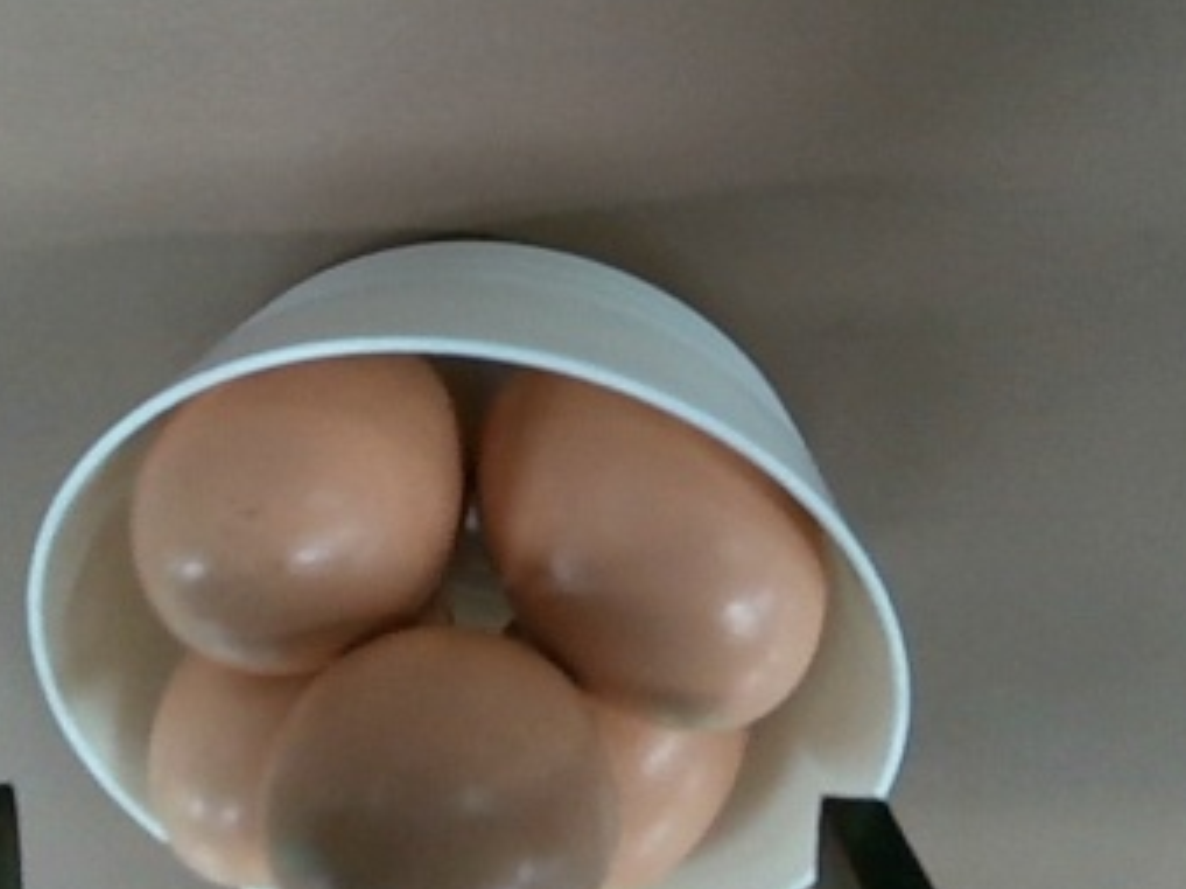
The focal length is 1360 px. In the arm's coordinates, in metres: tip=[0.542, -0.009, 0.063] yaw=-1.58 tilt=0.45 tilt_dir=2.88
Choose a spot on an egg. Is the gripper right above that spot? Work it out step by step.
Egg: at (439, 806)
Where the gripper would land: (430, 823)
Offset right in the picture ~ 0.002 m
Offset up in the picture ~ 0.010 m
Picture right, in the arm's axes = (cos(yaw), sin(yaw)) = (cos(-1.58), sin(-1.58)) = (-0.009, -1.000)
Picture up, in the arm's axes = (-sin(yaw), cos(yaw)) = (1.000, -0.009)
Move = offset right * picture right + offset up * picture up = 0.002 * (-0.009, -1.000) + 0.010 * (1.000, -0.009) = (0.010, -0.002) m
New position = tip + move = (0.542, -0.009) + (0.010, -0.002) = (0.552, -0.011) m
Distance to move = sqrt(0.010**2 + (-0.002)**2) = 0.010 m
Lined up (within 0.02 m)? 0.010 < 0.02, so yes
